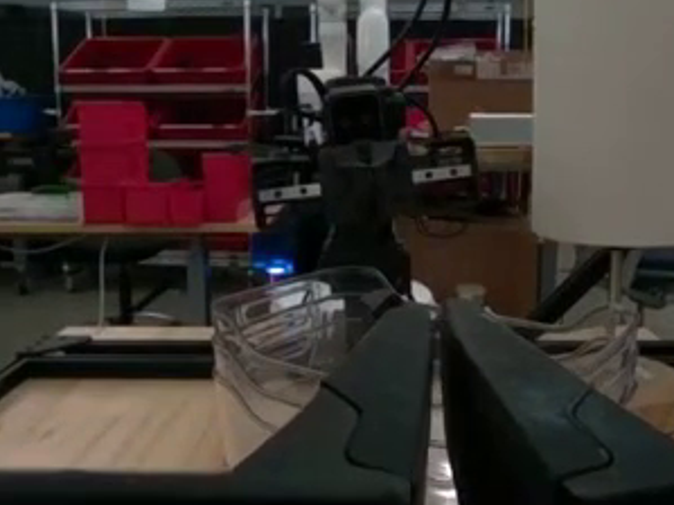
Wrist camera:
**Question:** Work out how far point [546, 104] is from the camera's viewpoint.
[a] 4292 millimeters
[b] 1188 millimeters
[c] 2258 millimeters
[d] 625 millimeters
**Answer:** [d] 625 millimeters

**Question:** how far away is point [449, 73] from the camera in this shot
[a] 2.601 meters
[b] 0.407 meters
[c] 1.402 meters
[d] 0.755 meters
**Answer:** [a] 2.601 meters

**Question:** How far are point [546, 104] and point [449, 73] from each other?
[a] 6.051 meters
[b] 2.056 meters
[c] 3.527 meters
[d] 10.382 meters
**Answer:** [b] 2.056 meters

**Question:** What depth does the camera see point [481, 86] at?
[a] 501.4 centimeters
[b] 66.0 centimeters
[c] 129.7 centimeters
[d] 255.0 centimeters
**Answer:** [d] 255.0 centimeters

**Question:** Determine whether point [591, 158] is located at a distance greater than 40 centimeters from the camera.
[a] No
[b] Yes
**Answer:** [b] Yes

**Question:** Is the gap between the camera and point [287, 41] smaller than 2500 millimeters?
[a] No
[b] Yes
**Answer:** [a] No

